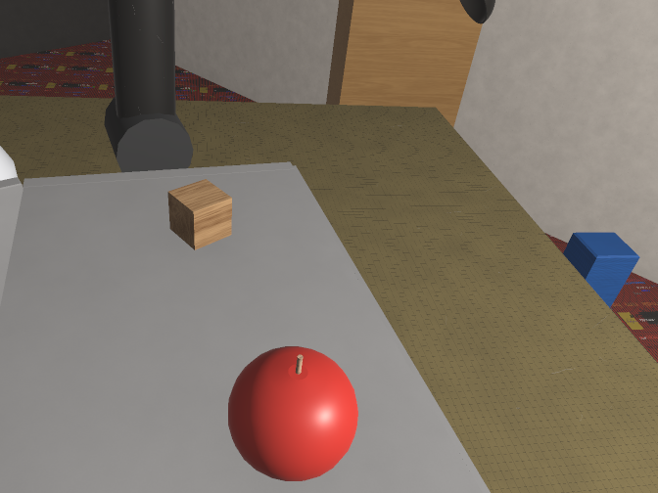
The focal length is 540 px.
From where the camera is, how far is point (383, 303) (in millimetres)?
714

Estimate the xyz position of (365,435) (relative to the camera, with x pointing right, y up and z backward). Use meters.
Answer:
(0.019, -0.101, -0.289)

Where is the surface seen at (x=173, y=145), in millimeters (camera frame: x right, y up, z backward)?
(-204, 133, -695)

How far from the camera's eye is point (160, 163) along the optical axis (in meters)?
0.701

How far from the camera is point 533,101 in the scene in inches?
90.77

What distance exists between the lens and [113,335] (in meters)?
0.321

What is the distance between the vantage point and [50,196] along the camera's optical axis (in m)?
0.432

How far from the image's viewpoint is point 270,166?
51.5 cm

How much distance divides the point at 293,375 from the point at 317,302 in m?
0.129

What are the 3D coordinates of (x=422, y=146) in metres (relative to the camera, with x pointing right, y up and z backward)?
(0.191, 0.206, -1.123)

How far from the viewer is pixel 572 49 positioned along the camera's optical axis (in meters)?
2.137

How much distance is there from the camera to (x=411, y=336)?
673 mm

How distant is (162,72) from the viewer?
0.653m
